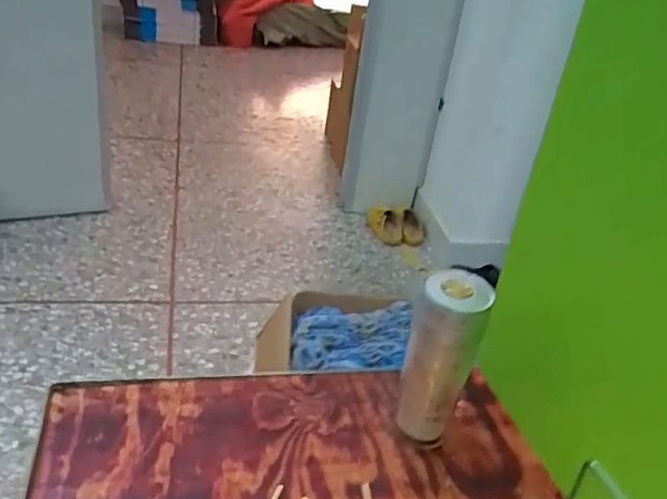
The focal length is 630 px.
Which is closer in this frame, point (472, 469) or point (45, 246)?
point (472, 469)

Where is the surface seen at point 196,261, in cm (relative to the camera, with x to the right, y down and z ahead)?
(-43.4, 4.0, 203.0)

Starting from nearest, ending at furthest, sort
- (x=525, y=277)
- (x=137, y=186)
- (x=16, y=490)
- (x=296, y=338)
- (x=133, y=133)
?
(x=525, y=277), (x=296, y=338), (x=16, y=490), (x=137, y=186), (x=133, y=133)

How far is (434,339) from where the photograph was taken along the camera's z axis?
1.929 feet

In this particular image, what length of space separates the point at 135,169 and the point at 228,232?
0.60 meters

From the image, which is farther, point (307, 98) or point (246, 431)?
point (307, 98)

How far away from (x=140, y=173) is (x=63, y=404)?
6.301 feet

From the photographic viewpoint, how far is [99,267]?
1.91 metres

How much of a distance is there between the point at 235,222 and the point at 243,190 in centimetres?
16.3

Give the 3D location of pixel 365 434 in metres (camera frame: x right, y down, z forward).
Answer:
(0.033, 0.194, 0.660)

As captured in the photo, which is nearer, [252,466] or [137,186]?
[252,466]

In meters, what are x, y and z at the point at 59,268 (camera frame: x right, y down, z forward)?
(-0.813, 0.057, 1.906)

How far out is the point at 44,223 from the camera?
2.13 metres

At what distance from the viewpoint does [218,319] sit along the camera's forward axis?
68.94 inches

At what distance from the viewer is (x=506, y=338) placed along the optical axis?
2.545 feet

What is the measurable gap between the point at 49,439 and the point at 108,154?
210.5 cm

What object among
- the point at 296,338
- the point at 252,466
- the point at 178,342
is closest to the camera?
the point at 252,466

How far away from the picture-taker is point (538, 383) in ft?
2.67

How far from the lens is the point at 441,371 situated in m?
0.60

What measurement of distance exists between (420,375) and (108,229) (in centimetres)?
171.5

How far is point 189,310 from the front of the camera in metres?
1.80

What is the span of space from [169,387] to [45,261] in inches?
55.40

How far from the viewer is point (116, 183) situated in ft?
7.87
